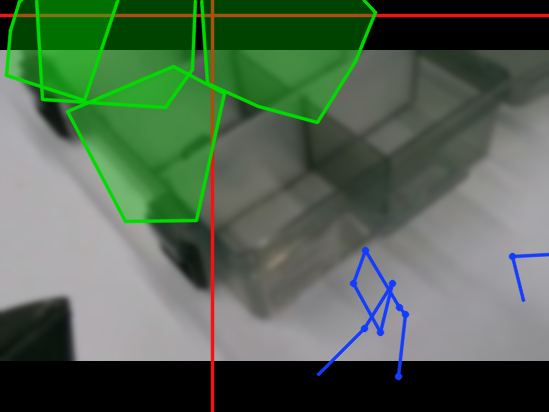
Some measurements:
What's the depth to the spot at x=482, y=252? Around 22.5 cm.
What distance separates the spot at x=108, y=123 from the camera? The camera is 24.5 cm from the spot at x=108, y=123.
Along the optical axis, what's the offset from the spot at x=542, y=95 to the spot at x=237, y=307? Roughly -5.1 cm.
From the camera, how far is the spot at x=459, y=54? Roughly 24.4 cm from the viewpoint.
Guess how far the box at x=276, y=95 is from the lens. About 25.0 cm.
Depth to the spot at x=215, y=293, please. It's about 22.9 cm away.
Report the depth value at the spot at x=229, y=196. About 24.1 cm from the camera.
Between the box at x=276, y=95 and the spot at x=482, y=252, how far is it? Around 10.3 cm.
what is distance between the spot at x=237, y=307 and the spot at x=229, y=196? The distance is about 4.5 cm.
